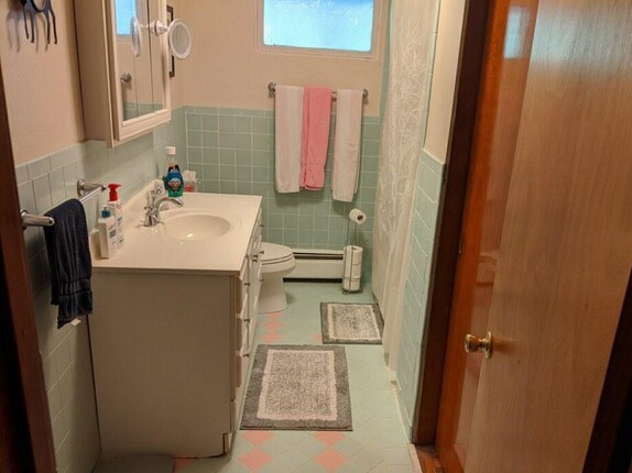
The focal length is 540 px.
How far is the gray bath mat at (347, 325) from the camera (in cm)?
334.4
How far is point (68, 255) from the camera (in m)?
1.54
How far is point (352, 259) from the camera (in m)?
3.71
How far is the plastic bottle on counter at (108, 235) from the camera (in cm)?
186.3
